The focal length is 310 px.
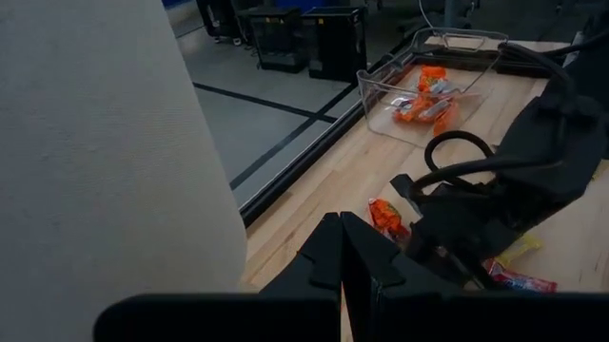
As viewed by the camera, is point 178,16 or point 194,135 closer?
point 194,135

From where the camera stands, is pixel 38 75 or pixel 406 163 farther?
pixel 406 163

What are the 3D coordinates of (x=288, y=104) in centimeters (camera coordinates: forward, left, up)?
(245.5, 14.0, 54.7)

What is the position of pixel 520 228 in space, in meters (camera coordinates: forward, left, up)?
(0.258, -0.181, -0.047)

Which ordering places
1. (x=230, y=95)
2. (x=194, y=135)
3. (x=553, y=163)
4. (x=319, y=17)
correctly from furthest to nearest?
(x=230, y=95)
(x=319, y=17)
(x=553, y=163)
(x=194, y=135)

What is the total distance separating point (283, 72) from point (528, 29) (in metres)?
2.133

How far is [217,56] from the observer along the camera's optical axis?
365.3 cm

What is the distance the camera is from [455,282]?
0.907 ft

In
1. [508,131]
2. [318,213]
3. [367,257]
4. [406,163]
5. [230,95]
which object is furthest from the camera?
[230,95]

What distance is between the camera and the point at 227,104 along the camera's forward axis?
2.668 metres

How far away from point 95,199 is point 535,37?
318.4 centimetres

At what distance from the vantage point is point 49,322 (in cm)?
10.6

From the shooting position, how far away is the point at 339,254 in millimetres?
74

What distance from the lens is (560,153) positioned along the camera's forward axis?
8.30 inches

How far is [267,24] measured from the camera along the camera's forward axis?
279.2cm

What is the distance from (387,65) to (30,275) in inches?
24.70

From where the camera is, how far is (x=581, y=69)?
10.04 inches

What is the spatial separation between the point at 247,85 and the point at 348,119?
98.07 inches

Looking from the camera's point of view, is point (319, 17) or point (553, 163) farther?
point (319, 17)

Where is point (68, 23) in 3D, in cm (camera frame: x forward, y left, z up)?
(8.9, 7.0, 4.4)

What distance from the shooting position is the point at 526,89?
1.892 feet

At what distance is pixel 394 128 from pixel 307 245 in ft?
1.691

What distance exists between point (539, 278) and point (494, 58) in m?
0.525
